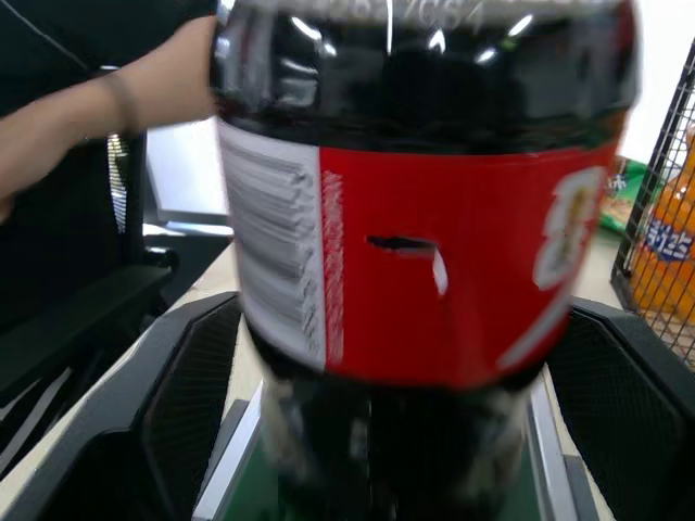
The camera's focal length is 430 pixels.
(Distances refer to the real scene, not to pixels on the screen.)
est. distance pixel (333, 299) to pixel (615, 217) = 16 inches
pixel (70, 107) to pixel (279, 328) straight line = 16 inches
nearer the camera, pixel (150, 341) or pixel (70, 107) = pixel (150, 341)
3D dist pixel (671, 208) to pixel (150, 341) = 12 inches
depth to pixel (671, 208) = 10 inches
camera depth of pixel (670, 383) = 2 inches
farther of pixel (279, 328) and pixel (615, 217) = pixel (615, 217)
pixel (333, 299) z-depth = 2 inches
